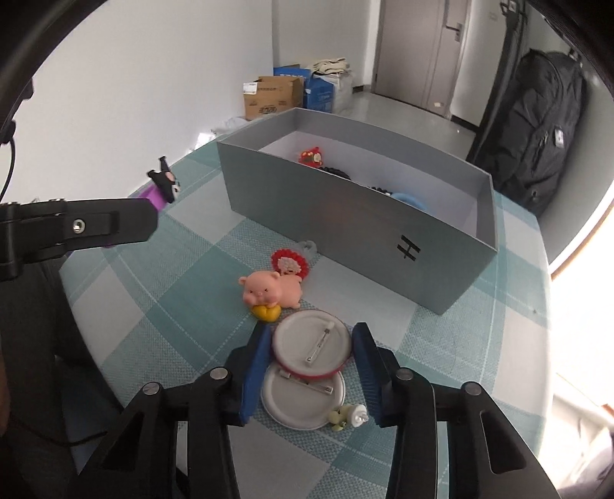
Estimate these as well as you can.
Operator: Width of the round badge at <312, 344> please. [metres]
Robot: I'd put it at 0.040 m.
Operator: Taking depth into account, what's the distance between the round badge at <312, 344> and the grey box at <423, 255>, in metres?
Robot: Looks like 0.073 m.
Operator: Depth reading at the round badge at <312, 344>, in metres?
Robot: Roughly 0.117 m.
Operator: Tell me how far into the scene the grey box at <423, 255> sits, measured from the camera. [metres]
Robot: 0.113 m, roughly.
